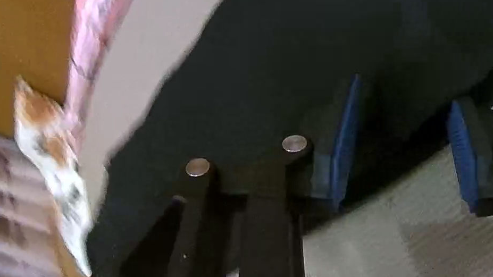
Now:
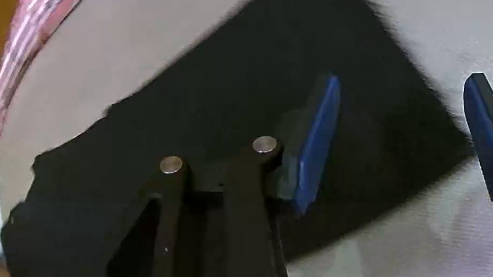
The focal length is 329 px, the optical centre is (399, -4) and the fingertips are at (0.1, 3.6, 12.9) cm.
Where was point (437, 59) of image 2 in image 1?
out of view
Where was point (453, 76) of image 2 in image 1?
out of view
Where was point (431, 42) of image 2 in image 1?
out of view
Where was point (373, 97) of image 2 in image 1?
out of view
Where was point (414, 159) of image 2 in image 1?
[486, 57]
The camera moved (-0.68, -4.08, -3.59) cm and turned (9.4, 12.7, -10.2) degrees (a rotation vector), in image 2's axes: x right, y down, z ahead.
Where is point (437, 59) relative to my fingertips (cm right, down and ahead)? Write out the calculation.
Match in image 1: out of view, so can't triangulate
Depth ~ 19.0 cm
Right of the camera = (x - centre x) * depth / focal length = (437 - 399) * 19.0 / 329 = 2.2 cm
Down from the camera = (y - centre y) * depth / focal length = (59 - (-4)) * 19.0 / 329 = 3.6 cm
From the fingertips = (right, down, depth) - fingertips = (2.2, 3.6, 19.0) - (0.1, 3.6, 12.9) = (2.1, 0.0, 6.1) cm
Between the fingers? no
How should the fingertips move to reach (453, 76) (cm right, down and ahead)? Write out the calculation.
Match in image 1: out of view, so can't triangulate
Depth ~ 18.2 cm
Right of the camera = (x - centre x) * depth / focal length = (453 - 399) * 18.2 / 329 = 3.0 cm
Down from the camera = (y - centre y) * depth / focal length = (76 - (-4)) * 18.2 / 329 = 4.4 cm
From the fingertips = (right, down, depth) - fingertips = (3.0, 4.4, 18.2) - (0.1, 3.6, 12.9) = (2.9, 0.8, 5.3) cm
Between the fingers? no
